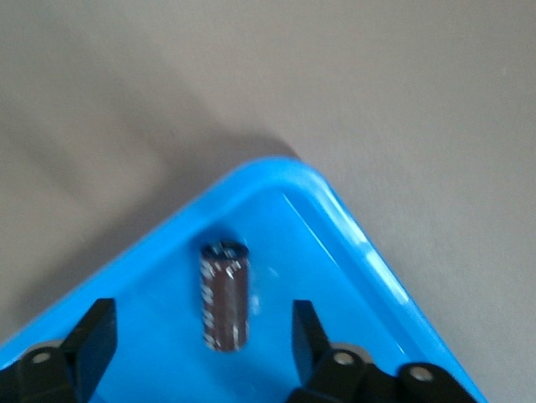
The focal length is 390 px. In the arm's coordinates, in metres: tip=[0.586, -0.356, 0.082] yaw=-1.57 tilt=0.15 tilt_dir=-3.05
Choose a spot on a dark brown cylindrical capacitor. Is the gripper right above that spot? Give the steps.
Dark brown cylindrical capacitor: at (226, 257)
Going straight down, the gripper lands at: (208, 266)
Error right in the image: about 0.011 m
Error up in the image: about 0.003 m
Image right, in the arm's axes = (cos(yaw), sin(yaw)) = (cos(-1.57), sin(-1.57)) = (0.001, -1.000)
Image up, in the arm's axes = (-sin(yaw), cos(yaw)) = (1.000, 0.001)
Move = error right * image right + error up * image up = 0.011 * (0.001, -1.000) + 0.003 * (1.000, 0.001) = (0.003, -0.011) m
Target = tip + move = (0.586, -0.356) + (0.003, -0.011) = (0.589, -0.367) m
Distance to move = sqrt(0.003^2 + (-0.011)^2) = 0.011 m
Lined up (within 0.02 m)? 0.011 < 0.02, so yes
